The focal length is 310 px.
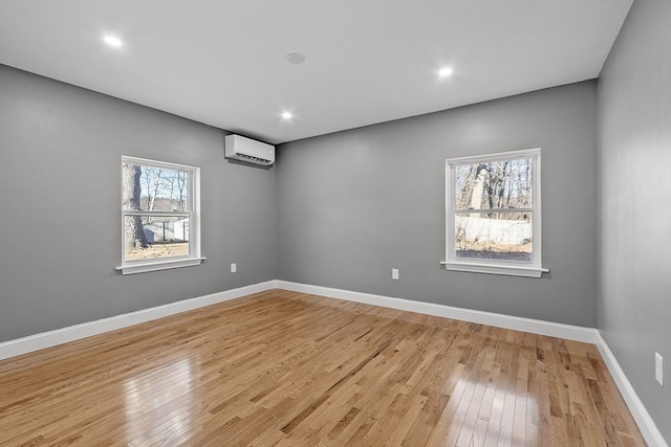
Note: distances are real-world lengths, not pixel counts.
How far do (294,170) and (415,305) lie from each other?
9.40 ft

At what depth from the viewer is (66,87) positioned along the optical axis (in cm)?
300

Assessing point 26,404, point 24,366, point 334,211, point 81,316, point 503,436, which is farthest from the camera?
point 334,211

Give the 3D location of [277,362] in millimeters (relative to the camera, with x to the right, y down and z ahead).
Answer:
(-481, 1153, 2535)

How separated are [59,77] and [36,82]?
180 millimetres

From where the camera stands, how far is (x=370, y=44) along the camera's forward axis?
2375mm

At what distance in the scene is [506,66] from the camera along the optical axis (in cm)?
271

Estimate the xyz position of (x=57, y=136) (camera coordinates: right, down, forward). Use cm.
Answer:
(-268, -84, 295)

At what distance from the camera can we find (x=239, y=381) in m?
2.23

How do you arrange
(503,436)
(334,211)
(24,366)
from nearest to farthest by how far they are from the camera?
(503,436) → (24,366) → (334,211)

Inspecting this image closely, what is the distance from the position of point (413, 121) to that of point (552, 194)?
1793 mm

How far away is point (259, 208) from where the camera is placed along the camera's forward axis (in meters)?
5.09

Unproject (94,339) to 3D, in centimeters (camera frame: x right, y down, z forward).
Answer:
(-239, 116, 304)

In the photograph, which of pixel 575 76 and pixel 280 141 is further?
pixel 280 141

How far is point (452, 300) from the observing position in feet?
12.1

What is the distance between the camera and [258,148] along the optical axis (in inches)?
191

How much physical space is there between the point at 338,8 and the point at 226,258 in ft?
11.8

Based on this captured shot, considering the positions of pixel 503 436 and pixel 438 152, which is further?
pixel 438 152

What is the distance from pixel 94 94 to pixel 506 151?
14.5 ft

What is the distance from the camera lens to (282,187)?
5281 millimetres

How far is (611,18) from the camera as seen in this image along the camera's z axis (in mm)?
2057

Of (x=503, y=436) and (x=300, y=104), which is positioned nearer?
(x=503, y=436)

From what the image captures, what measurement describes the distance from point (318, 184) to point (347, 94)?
180 centimetres
